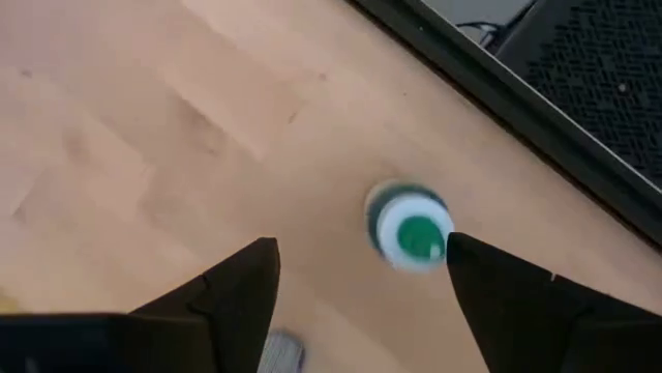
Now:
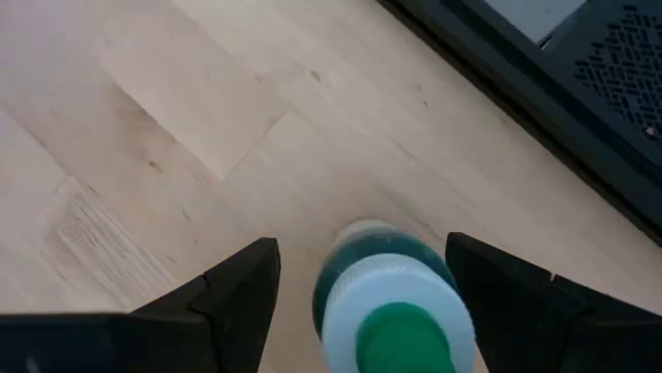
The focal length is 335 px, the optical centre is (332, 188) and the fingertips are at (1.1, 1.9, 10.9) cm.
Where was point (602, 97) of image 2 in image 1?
[551, 95]
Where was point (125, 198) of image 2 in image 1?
[194, 178]
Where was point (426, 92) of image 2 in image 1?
[405, 85]
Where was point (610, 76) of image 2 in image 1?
[558, 74]
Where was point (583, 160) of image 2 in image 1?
[526, 133]
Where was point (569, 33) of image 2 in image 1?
[520, 35]
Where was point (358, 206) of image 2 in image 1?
[368, 175]
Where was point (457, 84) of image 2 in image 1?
[428, 78]
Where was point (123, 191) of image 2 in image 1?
[192, 173]
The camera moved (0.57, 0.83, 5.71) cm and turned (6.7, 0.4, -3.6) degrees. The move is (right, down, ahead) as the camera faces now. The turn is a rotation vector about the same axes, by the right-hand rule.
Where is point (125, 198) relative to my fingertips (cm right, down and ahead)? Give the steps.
Same point in image 1: (194, 178)
Lens distortion: small
With the camera's turn undone = (194, 178) rotated by (-6.7, -0.4, 3.6) degrees = (191, 208)
Disparity in x = 191 - 125 = 66 px
Pixels from centre = 191 - 332 = -141 px
Depth = (focal length * move right - pixels from centre * move ahead) / disparity = (335 * 0.57 - (-141) * 5.71) / 66 = (190.95 - (-805.11)) / 66 = 996.06 / 66 = 15.1 cm
Right of the camera = (x - centre x) * depth / focal length = (125 - 332) * 15.1 / 335 = -9.3 cm
Down from the camera = (y - centre y) * depth / focal length = (198 - 188) * 15.1 / 335 = 0.5 cm
Offset = (right, down, depth) - fingertips = (-9.3, 0.5, 15.1) - (1.1, 1.9, 10.9) = (-10.4, -1.4, 4.2) cm
Would the fingertips close on that exact spot? no
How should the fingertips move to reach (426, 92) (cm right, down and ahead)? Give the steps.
Same point in image 1: (405, 85)
Lens distortion: small
With the camera's turn undone = (405, 85) rotated by (-6.7, -0.4, 3.6) degrees = (406, 131)
Disparity in y = 131 - 92 = 39 px
Pixels from centre = 131 - 188 = -57 px
Depth = (focal length * move down - pixels from centre * move ahead) / disparity = (335 * 0.83 - (-57) * 5.71) / 39 = (278.05 - (-325.47)) / 39 = 603.52 / 39 = 15.5 cm
Right of the camera = (x - centre x) * depth / focal length = (426 - 332) * 15.5 / 335 = 4.3 cm
Down from the camera = (y - centre y) * depth / focal length = (92 - 188) * 15.5 / 335 = -4.4 cm
Offset = (right, down, depth) - fingertips = (4.3, -4.4, 15.5) - (1.1, 1.9, 10.9) = (3.2, -6.3, 4.6) cm
Would the fingertips close on that exact spot? no
